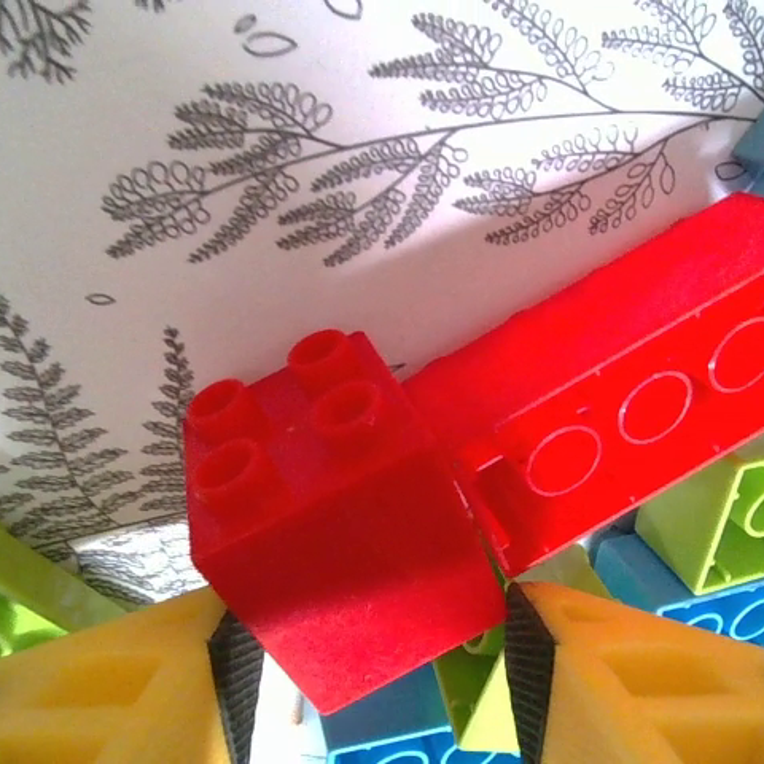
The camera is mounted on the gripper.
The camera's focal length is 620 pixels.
If you're looking at the small red brick at (x=333, y=541) in the image and want to look at the long red brick at (x=651, y=398) next, which way do you shift your gaze, right or left?
A. right
B. left
Answer: A.
Measuring how far the long red brick at (x=651, y=398) is from the small red brick at (x=333, y=541), with the tape's end hooked on the small red brick at (x=333, y=541), which way does the tape run across the photo: left or right?
A. left
B. right
Answer: B.
In a Cartesian frame with y pointing up over the image, would subtracting the y of the long red brick at (x=651, y=398) from the y of the small red brick at (x=333, y=541) give a positive or negative number?
A. positive
B. negative
Answer: B.
